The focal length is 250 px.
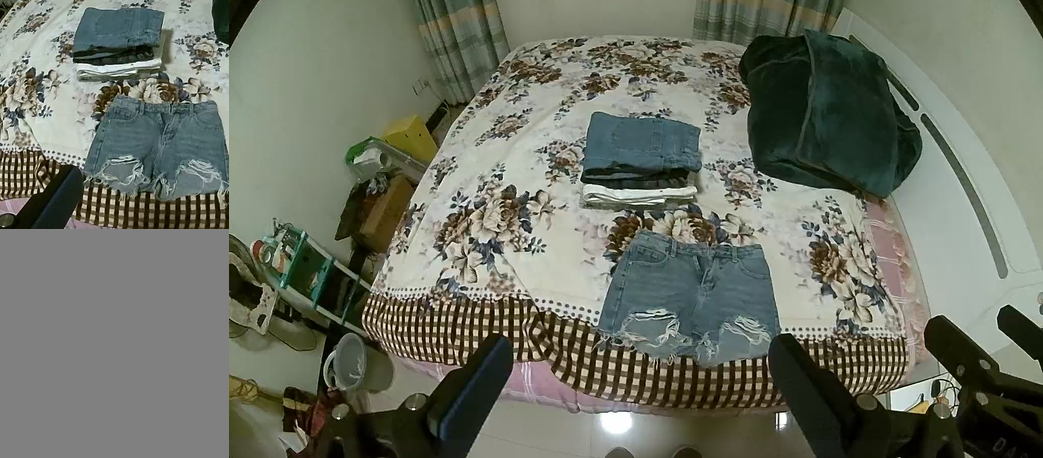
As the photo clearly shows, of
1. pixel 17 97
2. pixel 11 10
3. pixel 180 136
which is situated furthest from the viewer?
pixel 11 10

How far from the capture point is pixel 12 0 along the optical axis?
2351mm

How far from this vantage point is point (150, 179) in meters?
0.71

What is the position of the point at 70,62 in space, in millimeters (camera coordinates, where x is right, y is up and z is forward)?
(-197, 217, 1042)

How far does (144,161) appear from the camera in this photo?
2.442 ft

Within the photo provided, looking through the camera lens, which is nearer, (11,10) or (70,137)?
(70,137)

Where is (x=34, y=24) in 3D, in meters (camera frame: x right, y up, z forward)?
(-0.474, 0.480, 1.274)

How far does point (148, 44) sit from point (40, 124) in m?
0.50

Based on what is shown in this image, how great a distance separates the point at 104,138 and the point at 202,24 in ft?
2.17

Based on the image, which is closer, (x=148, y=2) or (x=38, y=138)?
(x=38, y=138)

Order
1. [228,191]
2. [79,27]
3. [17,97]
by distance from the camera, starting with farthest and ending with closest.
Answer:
[17,97] → [79,27] → [228,191]

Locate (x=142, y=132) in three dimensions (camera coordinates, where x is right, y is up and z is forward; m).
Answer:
(0.092, -0.059, 0.804)

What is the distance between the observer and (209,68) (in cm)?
87.5

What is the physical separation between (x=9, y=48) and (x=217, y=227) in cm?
125.9

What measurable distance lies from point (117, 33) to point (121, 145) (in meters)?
0.37

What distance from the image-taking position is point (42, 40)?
1.18 meters

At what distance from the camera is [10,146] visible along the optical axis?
35.87 inches

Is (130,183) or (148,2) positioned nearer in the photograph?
(130,183)

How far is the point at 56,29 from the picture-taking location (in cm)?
119.2

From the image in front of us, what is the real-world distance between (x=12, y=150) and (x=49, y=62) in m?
0.42

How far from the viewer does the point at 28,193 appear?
804mm

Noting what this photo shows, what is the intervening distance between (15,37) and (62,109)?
2.113 feet

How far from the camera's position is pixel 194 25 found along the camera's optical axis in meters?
1.00
